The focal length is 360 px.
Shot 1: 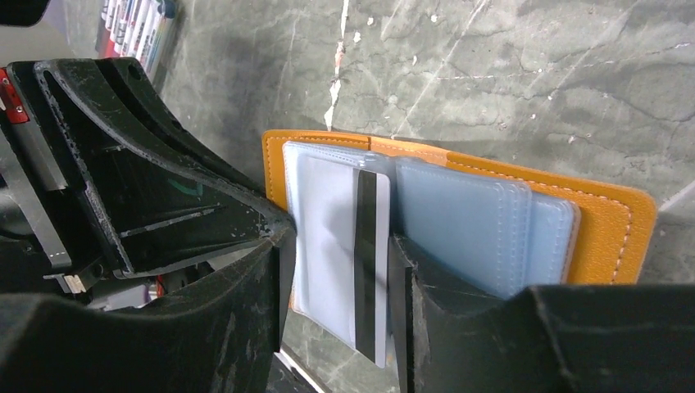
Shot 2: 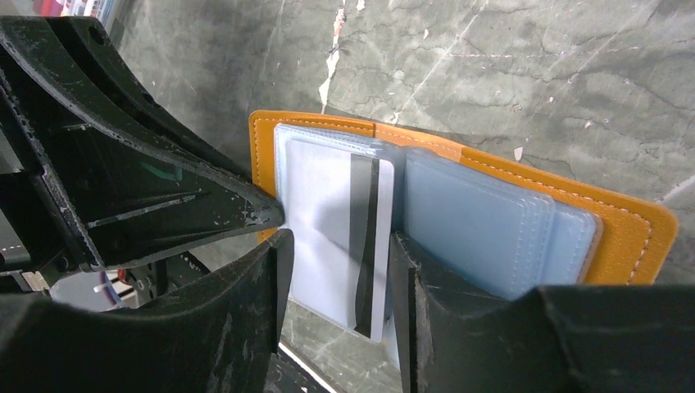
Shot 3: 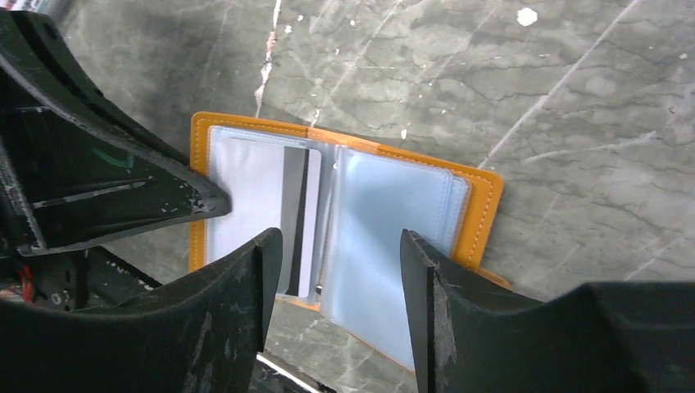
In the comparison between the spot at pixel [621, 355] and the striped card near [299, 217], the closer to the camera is the spot at pixel [621, 355].
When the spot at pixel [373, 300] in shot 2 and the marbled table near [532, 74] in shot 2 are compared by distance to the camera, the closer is the marbled table near [532, 74] in shot 2.
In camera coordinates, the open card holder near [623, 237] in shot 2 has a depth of 0.105 metres.
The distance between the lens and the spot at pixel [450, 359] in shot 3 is 0.075 metres.
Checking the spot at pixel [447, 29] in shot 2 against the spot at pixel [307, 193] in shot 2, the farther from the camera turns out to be the spot at pixel [307, 193] in shot 2.
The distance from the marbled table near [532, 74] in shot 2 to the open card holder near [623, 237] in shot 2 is 0.056 metres.
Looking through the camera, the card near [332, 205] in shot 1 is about 0.155 metres away.
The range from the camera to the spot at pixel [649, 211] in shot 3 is 0.139 metres.
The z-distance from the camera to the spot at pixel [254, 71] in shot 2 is 0.182 metres.
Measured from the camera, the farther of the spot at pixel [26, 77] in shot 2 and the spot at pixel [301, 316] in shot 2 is the spot at pixel [301, 316] in shot 2.
